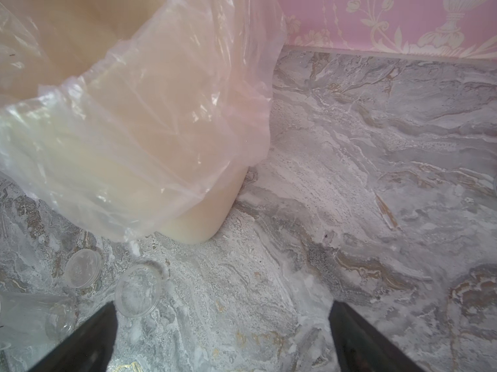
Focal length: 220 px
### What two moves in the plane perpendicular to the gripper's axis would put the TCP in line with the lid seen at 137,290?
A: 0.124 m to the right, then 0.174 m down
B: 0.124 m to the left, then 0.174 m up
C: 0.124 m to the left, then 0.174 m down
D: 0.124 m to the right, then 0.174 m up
C

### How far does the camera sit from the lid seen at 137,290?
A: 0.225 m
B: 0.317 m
B

